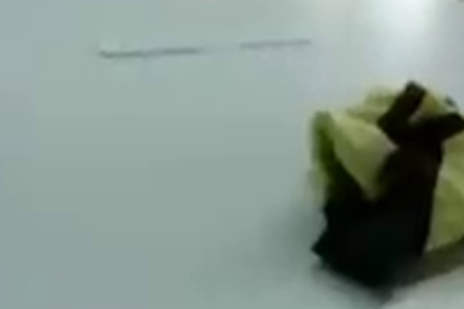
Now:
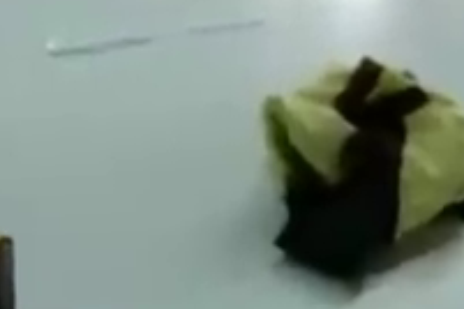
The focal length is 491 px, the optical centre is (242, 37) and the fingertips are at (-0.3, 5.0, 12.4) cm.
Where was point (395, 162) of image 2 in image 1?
[431, 182]
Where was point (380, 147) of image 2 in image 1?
[418, 166]
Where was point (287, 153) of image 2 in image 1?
[331, 166]
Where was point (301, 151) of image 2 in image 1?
[345, 165]
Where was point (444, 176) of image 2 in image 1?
out of view
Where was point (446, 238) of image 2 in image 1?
out of view
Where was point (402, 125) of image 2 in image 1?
[440, 148]
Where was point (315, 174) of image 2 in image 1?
[356, 187]
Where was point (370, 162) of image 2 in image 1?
[408, 180]
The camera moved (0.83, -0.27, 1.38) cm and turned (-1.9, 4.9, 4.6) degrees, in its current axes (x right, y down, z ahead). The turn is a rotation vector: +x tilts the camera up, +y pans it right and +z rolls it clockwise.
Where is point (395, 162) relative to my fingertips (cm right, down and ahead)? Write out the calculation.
Match in image 1: (431, 182)
Lens distortion: too large to triangulate
Depth ~ 28.1 cm
Right of the camera ~ 9.3 cm
Down from the camera ~ 7.6 cm
From the fingertips = (right, down, depth) - fingertips = (9.3, 7.6, 28.1) - (-0.3, 5.0, 12.4) = (9.6, 2.6, 15.7) cm
Between the fingers? no
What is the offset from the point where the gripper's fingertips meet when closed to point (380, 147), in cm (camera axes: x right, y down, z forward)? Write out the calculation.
Match in image 1: (418, 166)
Lens distortion: too large to triangulate
Depth ~ 28.8 cm
Right of the camera ~ 8.4 cm
Down from the camera ~ 6.7 cm
From the fingertips = (right, down, depth) - fingertips = (8.4, 6.7, 28.8) - (-0.3, 5.0, 12.4) = (8.7, 1.7, 16.4) cm
Between the fingers? no
